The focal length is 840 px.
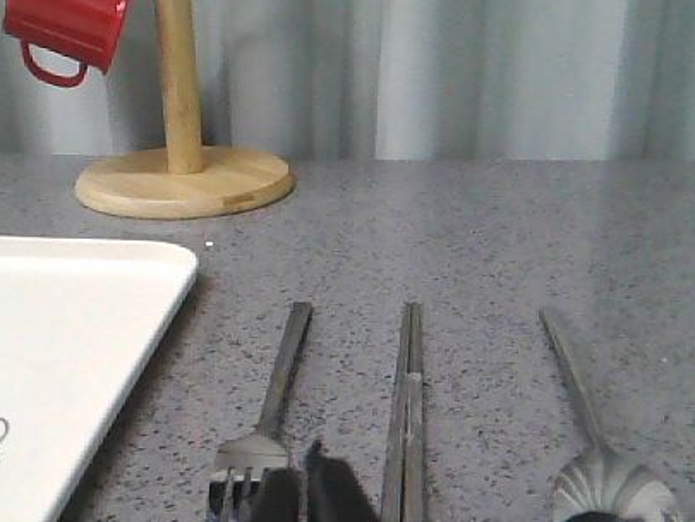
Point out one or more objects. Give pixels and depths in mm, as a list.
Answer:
- fork (266, 421): 307 mm
- spoon (608, 490): 271 mm

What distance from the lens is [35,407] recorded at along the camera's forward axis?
1.025 ft

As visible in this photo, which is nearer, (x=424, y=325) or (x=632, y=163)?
(x=424, y=325)

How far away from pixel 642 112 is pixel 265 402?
0.453 m

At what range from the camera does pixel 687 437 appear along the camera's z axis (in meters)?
0.306

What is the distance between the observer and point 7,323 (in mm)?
379

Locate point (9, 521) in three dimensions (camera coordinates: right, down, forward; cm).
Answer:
(-10.3, 8.0, 25.1)

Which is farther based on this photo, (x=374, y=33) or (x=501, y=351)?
(x=374, y=33)

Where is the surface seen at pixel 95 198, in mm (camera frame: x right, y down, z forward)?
(-163, -41, 539)

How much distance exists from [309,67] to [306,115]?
37 millimetres

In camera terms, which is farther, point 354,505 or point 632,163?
point 632,163

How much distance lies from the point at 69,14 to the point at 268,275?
0.662ft

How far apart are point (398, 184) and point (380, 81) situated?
0.097m

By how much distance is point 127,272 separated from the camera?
1.427ft

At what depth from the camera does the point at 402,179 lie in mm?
611

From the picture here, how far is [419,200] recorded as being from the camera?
56.8 cm

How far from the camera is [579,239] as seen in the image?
0.496 metres

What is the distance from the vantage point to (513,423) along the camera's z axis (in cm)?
31.2
